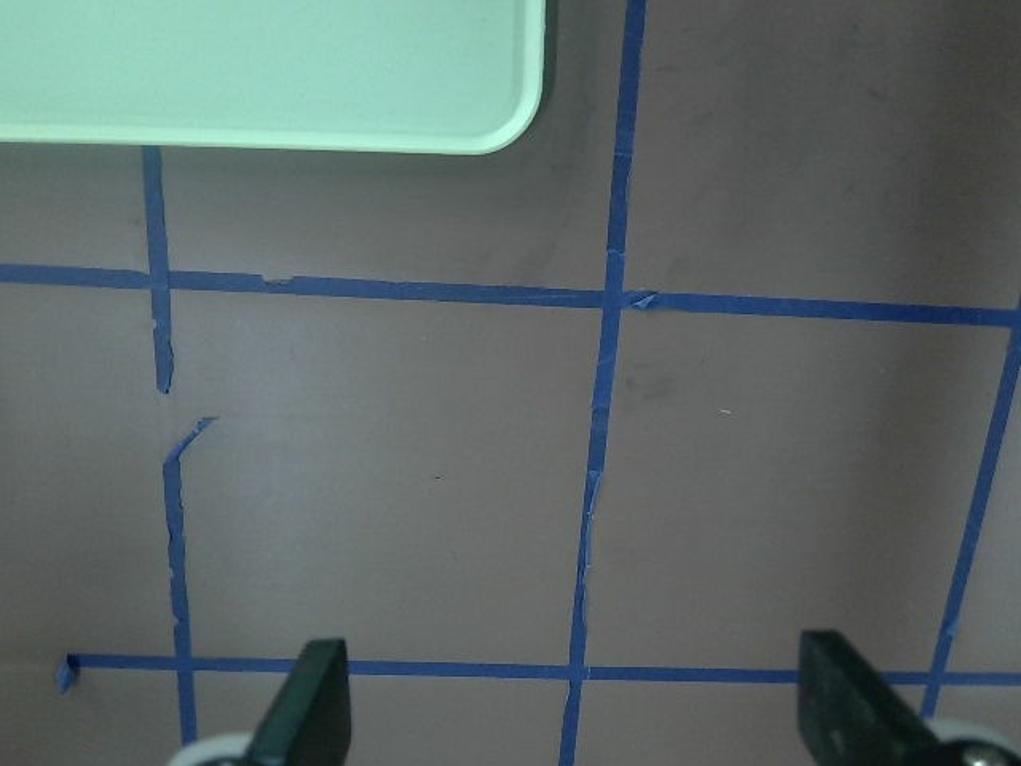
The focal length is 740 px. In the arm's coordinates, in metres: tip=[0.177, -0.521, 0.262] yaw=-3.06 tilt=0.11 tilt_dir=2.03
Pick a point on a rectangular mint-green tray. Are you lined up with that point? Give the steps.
Rectangular mint-green tray: pixel (370, 75)
Where the gripper would land: (519, 394)
Offset right in the picture: about -0.070 m
Offset up in the picture: about 0.167 m
Picture right, in the arm's axes = (cos(yaw), sin(yaw)) = (cos(-3.06), sin(-3.06)) = (-0.997, -0.082)
Picture up, in the arm's axes = (-sin(yaw), cos(yaw)) = (0.082, -0.997)
Move = offset right * picture right + offset up * picture up = -0.070 * (-0.997, -0.082) + 0.167 * (0.082, -0.997) = (0.083, -0.161) m
New position = tip + move = (0.177, -0.521) + (0.083, -0.161) = (0.260, -0.682) m
Length of the move = sqrt(0.083^2 + (-0.161)^2) = 0.181 m
Lined up (within 0.02 m)? 0.181 >= 0.02, so no
